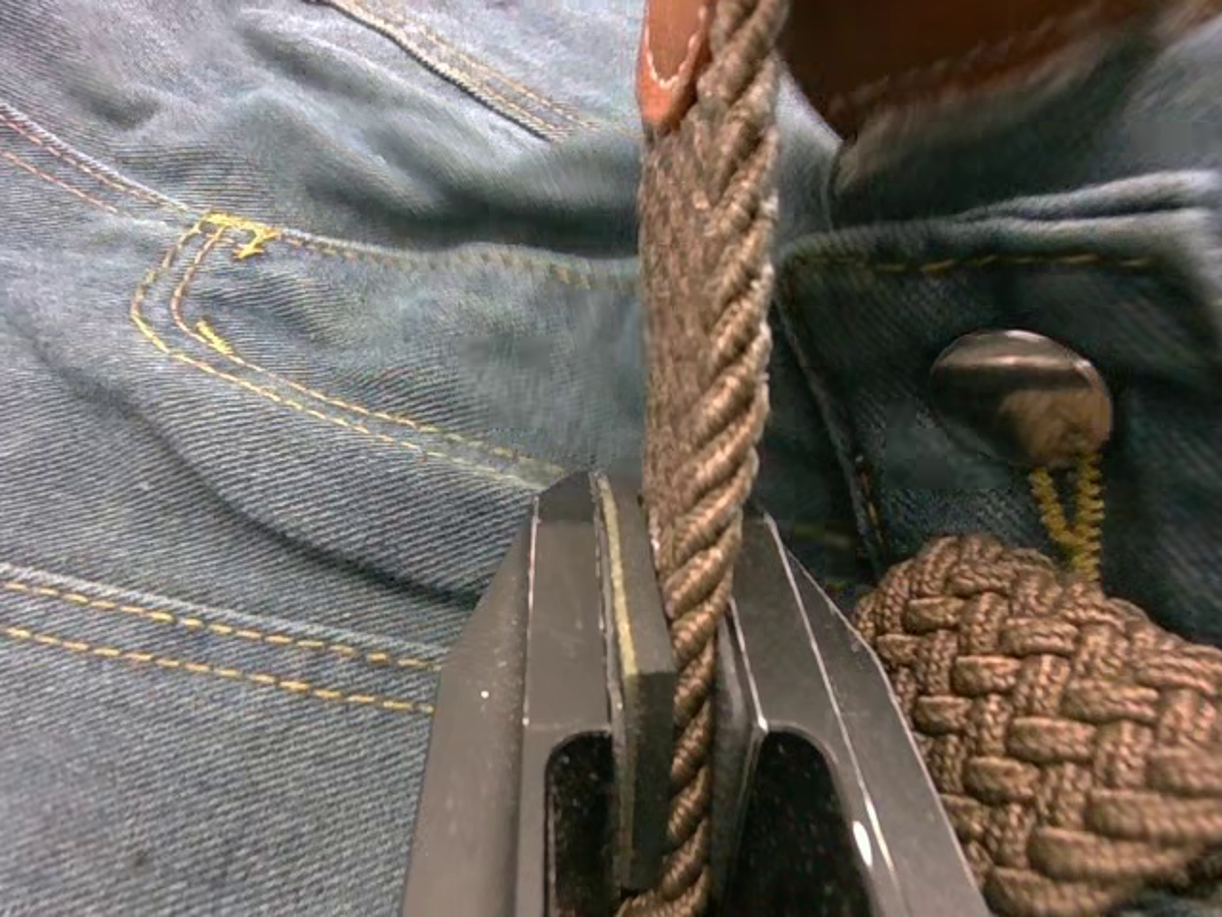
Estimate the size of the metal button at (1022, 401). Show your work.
True span ~ 1.5 cm
Endpoints: (1022, 331), (1022, 465)
Span in the image = 465 - 331 = 134 px
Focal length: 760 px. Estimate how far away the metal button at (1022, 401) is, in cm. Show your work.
Depth = focal length * true span / span in the image = 760 * 1.5 / 134 = 8.5 cm
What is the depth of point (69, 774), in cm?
8.3
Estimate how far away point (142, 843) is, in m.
0.079
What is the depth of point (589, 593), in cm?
6.7
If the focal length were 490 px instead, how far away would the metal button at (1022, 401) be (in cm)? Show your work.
Depth = focal length * true span / span in the image = 490 * 1.5 / 134 = 5.5 cm
